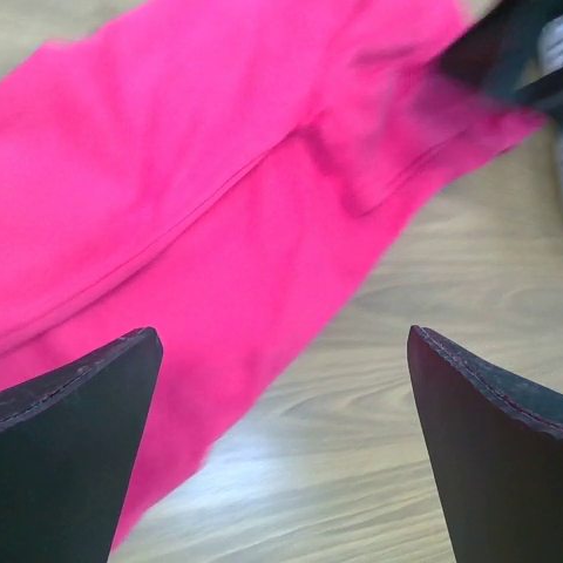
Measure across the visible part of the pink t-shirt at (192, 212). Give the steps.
Physical size ≈ 20.1 cm
Opposite edges: (33, 56), (315, 334)
Size in pixels = √((315 − 33)² + (334 − 56)²) = 396 px
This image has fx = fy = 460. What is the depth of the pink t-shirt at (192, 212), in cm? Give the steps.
Depth = focal length × physical size / size in pixels = 460 × 20.1 / 396 = 23.3 cm
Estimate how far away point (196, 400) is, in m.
0.230
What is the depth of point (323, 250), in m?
0.278
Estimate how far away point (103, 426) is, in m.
0.109
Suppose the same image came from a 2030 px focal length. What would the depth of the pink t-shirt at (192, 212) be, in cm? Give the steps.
Depth = focal length × physical size / size in pixels = 2030 × 20.1 / 396 = 103.0 cm
